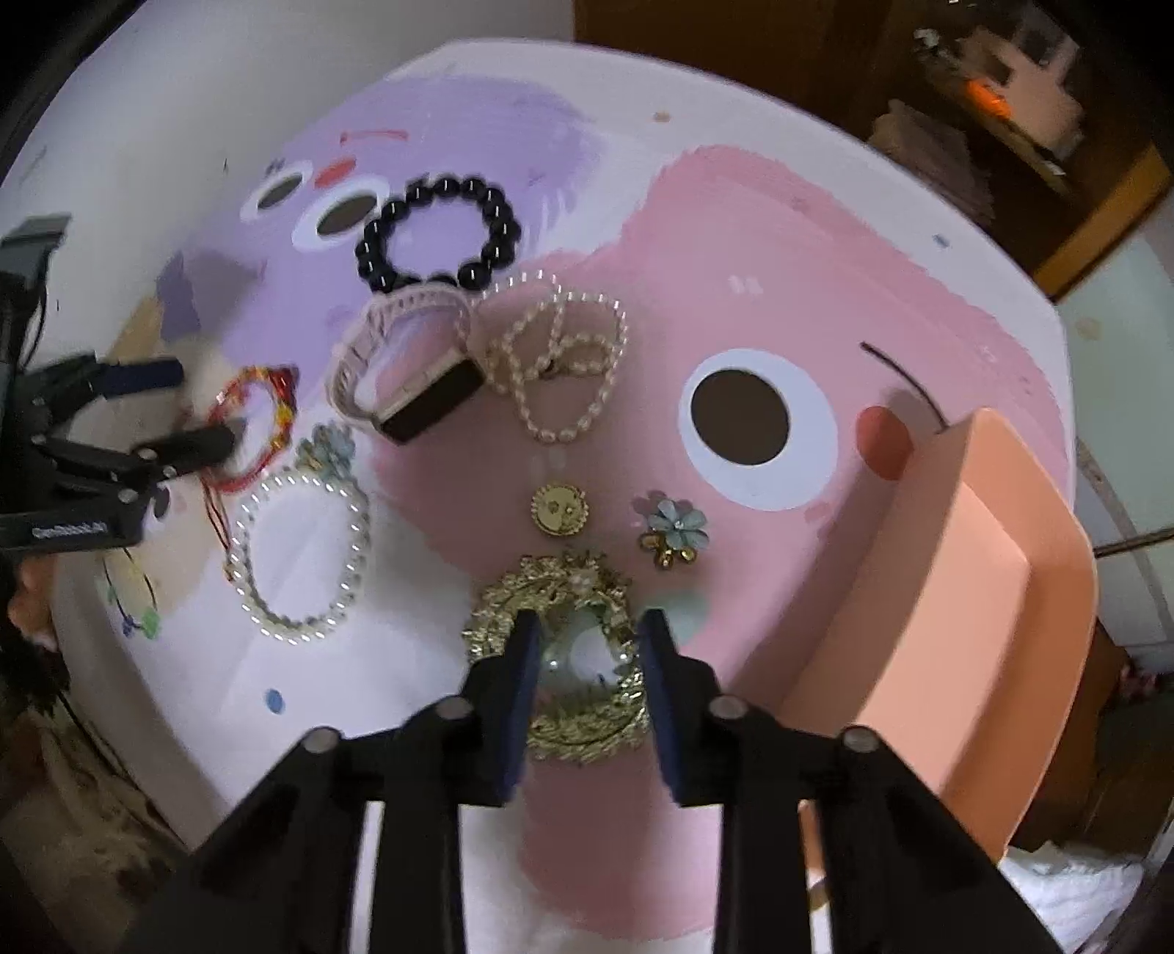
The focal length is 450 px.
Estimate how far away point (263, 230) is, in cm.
20.0
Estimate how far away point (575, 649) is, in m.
0.146
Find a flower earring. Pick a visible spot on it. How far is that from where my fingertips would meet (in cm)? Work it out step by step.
Where the fingertips would meet: at (591, 629), depth ≈ 12.9 cm
Flower earring: at (674, 534), depth ≈ 14.9 cm
Ahead = object depth − fingertip depth = 14.9 − 12.9 = 2.0 cm
Right of the fingertips ≈ 2.8 cm
Down from the fingertips ≈ -2.7 cm
Total distance = √(ahead² + right² + down²) = √(2.0² + 2.8² + (-2.7)²) = 4.4 cm
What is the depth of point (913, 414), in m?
0.168
